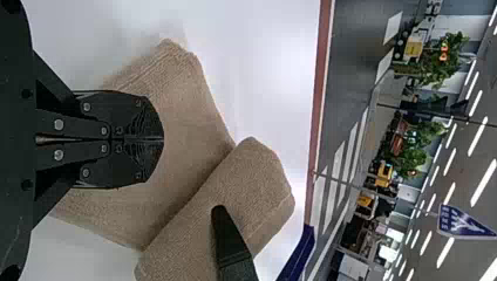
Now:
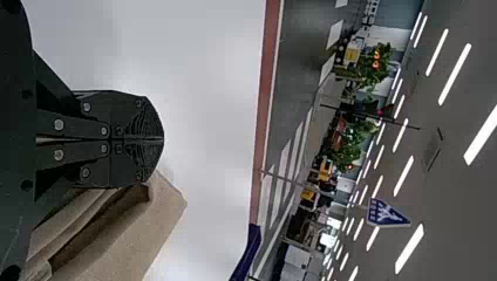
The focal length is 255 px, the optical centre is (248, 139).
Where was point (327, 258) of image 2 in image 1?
[388, 273]
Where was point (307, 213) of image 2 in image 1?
[364, 221]
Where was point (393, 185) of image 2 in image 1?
[469, 194]
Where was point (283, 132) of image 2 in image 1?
[336, 133]
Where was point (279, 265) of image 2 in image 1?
[333, 275]
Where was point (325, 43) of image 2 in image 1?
[381, 39]
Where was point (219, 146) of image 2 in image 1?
[277, 114]
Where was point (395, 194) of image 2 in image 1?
[473, 204]
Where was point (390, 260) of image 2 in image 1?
[472, 278]
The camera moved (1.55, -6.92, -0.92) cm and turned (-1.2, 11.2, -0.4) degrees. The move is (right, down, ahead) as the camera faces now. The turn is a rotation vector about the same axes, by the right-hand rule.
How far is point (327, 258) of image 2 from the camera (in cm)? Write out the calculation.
In image 1: (388, 273)
Lens distortion: small
With the camera's turn undone = (388, 273) rotated by (1.2, -11.2, 0.4) degrees = (327, 257)
Disparity in y = 257 - 258 = -1 px, too small to triangulate
Depth ≈ 936.0 cm
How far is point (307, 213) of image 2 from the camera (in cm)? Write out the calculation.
In image 1: (364, 221)
Lens distortion: small
With the camera's turn undone = (364, 221) rotated by (1.2, -11.2, 0.4) degrees = (307, 211)
Disparity in y = 211 - 213 = -2 px, too small to triangulate
Depth ≈ 930.7 cm
